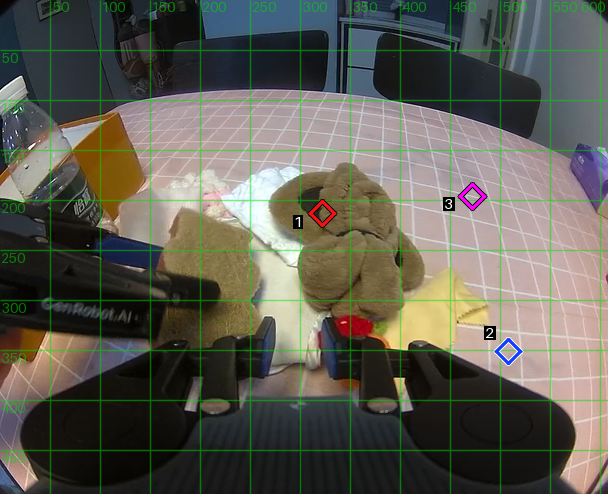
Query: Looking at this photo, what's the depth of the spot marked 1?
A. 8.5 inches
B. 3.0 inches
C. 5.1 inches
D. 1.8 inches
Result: A
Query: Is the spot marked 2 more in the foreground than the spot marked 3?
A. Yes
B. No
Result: A
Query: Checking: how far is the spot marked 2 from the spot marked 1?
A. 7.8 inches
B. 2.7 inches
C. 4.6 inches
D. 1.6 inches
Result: A
